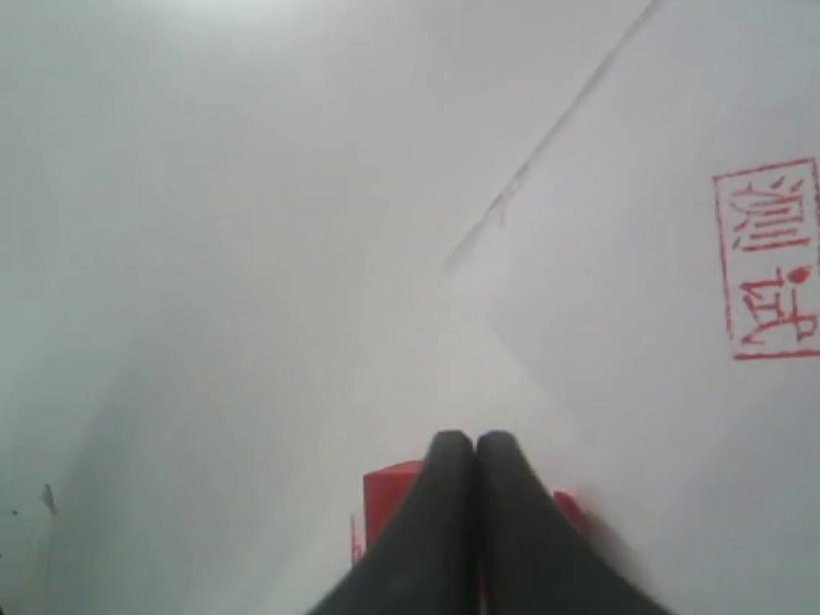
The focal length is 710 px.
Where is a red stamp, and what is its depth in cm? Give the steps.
Position in the image: (770, 205)
Edge pixels: (766, 167), (784, 356)
Span in the image = √((784 - 766)² + (356 - 167)²) = 190 px
Actual span ≈ 4.1 cm
Distance = focal length × actual span / span in the image = 710 × 4.1 / 190 = 15.3 cm
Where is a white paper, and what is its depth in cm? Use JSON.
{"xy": [757, 481], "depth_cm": 14.9}
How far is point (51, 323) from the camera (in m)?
0.313
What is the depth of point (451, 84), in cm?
20.3
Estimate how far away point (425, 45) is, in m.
0.210
